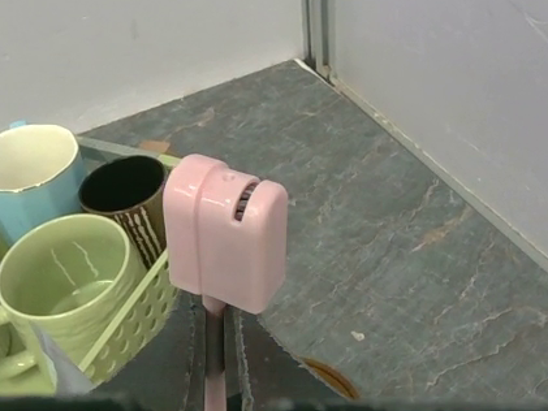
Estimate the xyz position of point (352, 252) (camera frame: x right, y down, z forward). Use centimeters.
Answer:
(6.2, 3.9, 46.0)

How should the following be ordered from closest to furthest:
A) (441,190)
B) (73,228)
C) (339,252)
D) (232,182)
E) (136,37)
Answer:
(232,182)
(73,228)
(339,252)
(441,190)
(136,37)

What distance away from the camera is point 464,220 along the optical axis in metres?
0.476

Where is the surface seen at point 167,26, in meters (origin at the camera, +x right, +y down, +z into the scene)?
(-0.120, -0.199, 0.628)

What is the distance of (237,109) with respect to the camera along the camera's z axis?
0.626 m

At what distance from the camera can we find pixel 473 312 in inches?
16.15

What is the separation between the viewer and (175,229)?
0.342 ft

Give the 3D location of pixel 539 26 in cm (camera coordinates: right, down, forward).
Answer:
(18.7, -12.7, 42.3)

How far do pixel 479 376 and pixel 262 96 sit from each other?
38.3 centimetres

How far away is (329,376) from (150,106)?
1.403 ft

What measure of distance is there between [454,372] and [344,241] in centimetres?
13.8

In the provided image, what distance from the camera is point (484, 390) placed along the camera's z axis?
365mm

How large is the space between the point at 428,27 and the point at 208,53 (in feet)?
0.843

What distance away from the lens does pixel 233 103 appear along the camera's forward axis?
2.085 feet

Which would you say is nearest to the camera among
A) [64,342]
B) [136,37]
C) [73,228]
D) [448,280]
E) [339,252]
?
[64,342]

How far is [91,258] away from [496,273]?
11.79 inches

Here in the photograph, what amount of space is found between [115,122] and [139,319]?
1.105 feet

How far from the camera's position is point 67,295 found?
1.315 ft

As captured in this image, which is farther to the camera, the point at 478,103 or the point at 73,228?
the point at 478,103

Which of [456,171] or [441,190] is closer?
[441,190]

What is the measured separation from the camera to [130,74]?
0.640 metres

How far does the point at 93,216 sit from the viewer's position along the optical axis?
379mm

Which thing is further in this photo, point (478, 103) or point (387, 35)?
point (387, 35)
